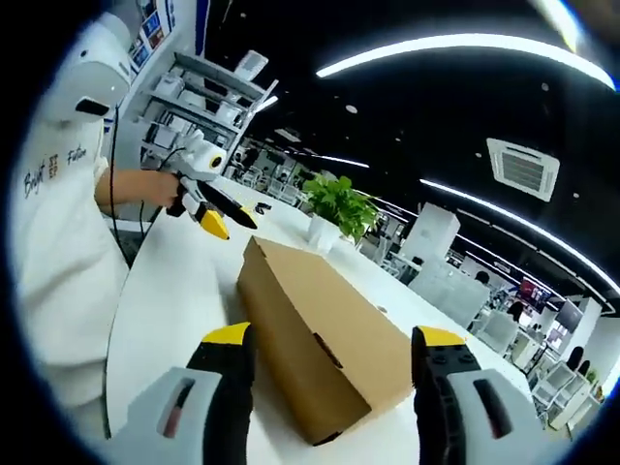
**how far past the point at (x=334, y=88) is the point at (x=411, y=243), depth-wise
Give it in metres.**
approx. 2.47 metres

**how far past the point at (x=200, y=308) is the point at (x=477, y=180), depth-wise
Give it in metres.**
approx. 2.46 metres

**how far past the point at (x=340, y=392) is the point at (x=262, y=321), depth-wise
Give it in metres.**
approx. 0.11 metres

